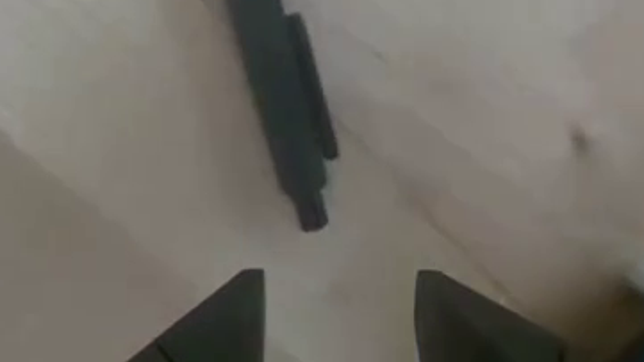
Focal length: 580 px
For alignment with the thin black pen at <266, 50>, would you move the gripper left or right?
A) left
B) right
A
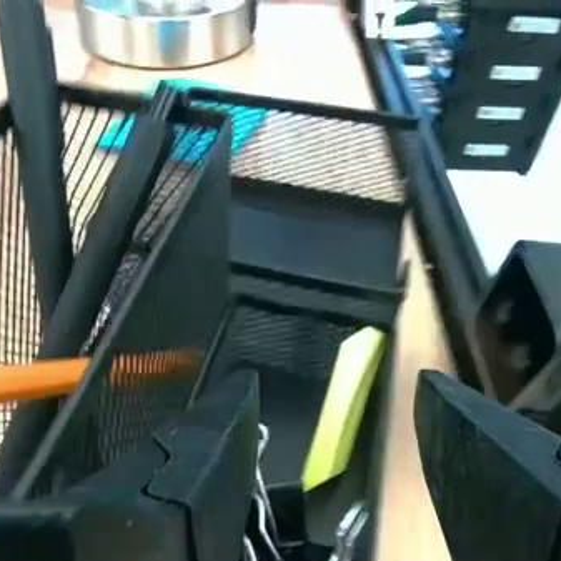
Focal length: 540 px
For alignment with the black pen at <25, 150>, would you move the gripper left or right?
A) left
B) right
A
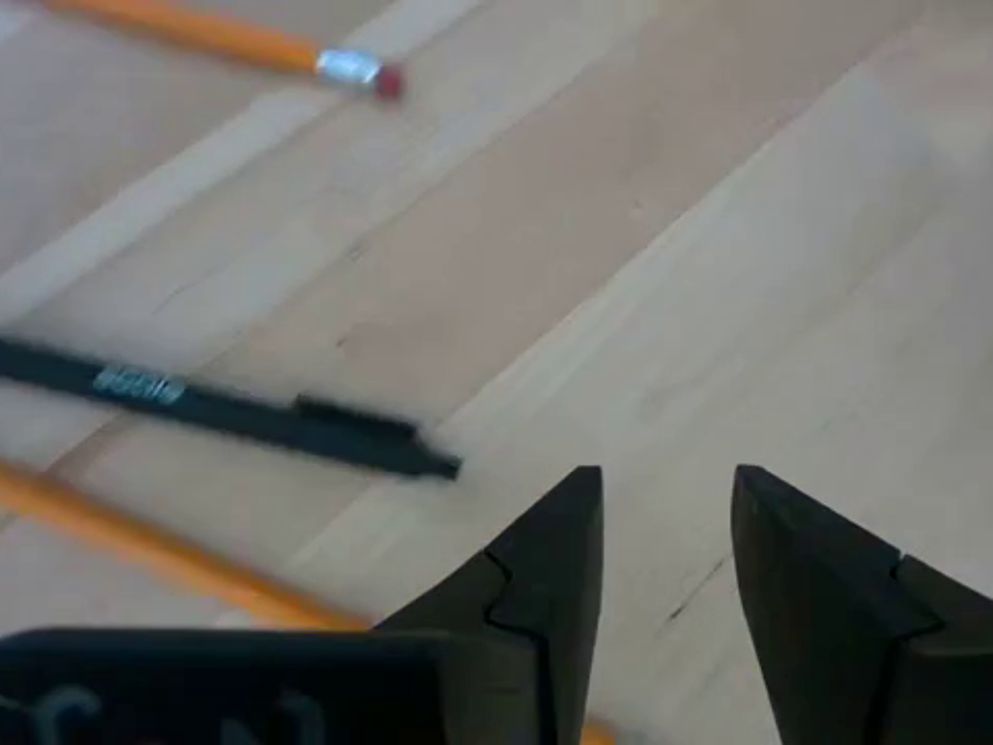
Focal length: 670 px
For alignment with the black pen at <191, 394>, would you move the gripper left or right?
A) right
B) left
B
